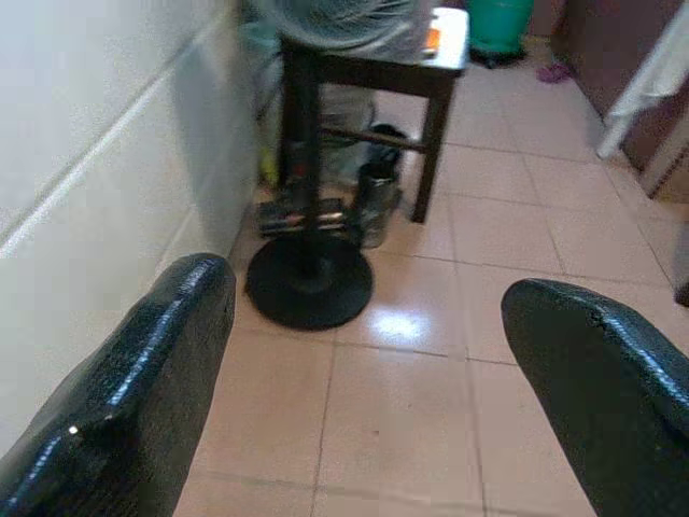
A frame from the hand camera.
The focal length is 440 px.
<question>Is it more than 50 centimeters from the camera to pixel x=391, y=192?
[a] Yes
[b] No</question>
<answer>[a] Yes</answer>
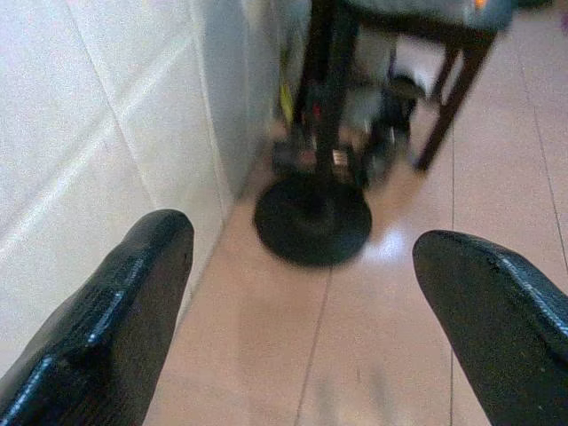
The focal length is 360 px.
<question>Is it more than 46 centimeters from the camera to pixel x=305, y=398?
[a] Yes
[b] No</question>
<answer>[a] Yes</answer>
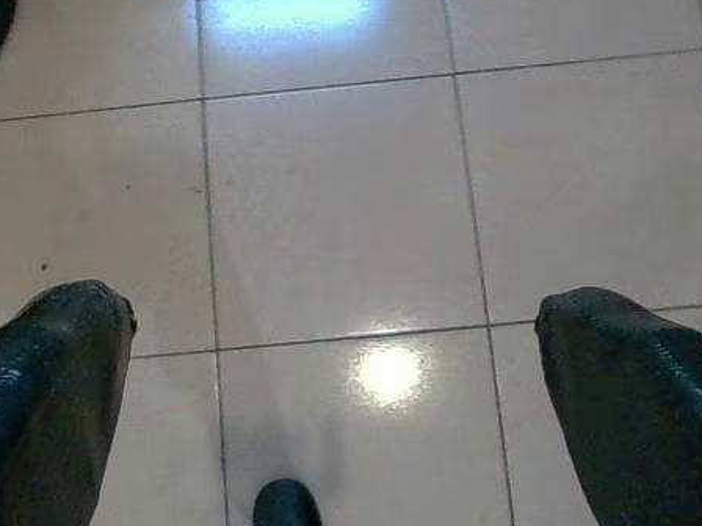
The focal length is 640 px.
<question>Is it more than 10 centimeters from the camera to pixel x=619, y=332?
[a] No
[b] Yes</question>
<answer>[a] No</answer>
